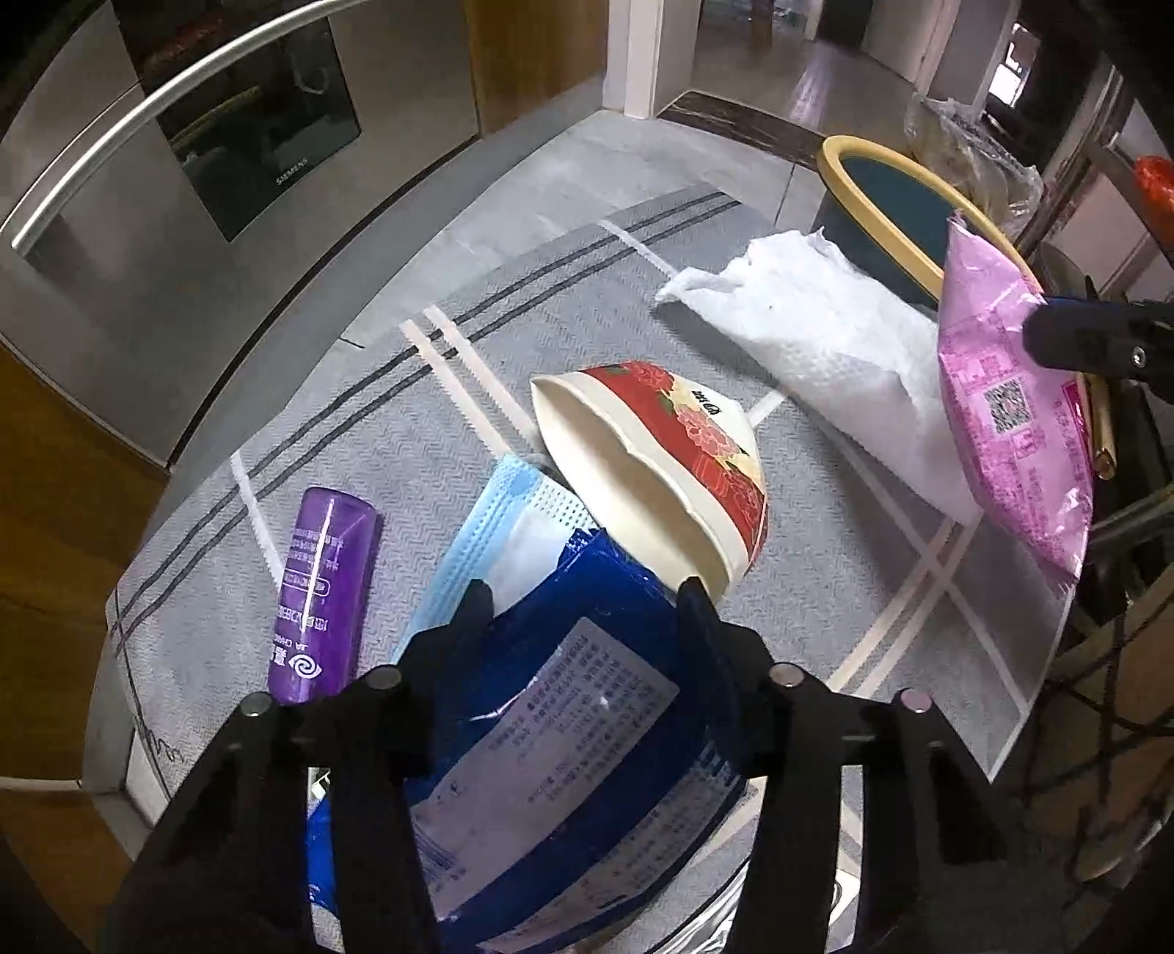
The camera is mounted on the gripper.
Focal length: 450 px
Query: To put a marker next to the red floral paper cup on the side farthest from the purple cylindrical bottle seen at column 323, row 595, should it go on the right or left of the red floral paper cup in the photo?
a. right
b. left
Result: a
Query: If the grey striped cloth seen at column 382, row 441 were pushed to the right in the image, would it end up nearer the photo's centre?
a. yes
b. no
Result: a
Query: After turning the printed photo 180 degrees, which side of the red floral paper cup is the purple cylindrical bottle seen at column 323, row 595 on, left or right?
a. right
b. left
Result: a
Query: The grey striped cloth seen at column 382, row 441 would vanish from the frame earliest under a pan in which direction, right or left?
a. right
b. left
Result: a
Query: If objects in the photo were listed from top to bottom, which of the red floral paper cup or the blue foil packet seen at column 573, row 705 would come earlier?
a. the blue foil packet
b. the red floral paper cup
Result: b
